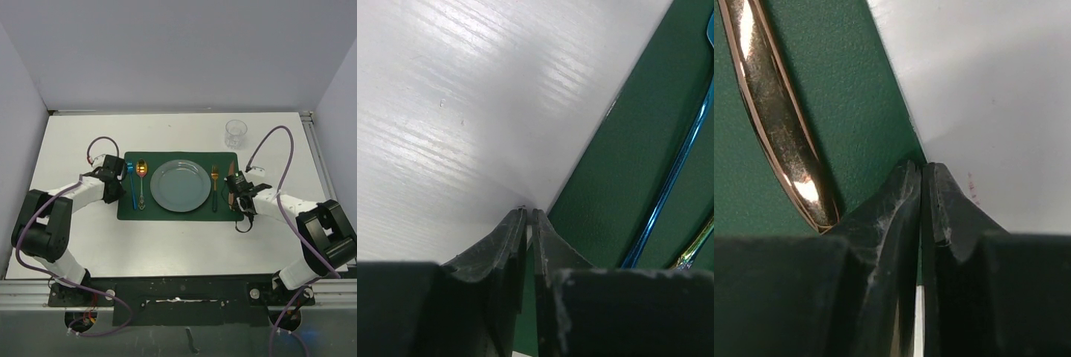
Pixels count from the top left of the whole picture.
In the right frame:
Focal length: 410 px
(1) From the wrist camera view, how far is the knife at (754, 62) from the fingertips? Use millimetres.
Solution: 68 mm
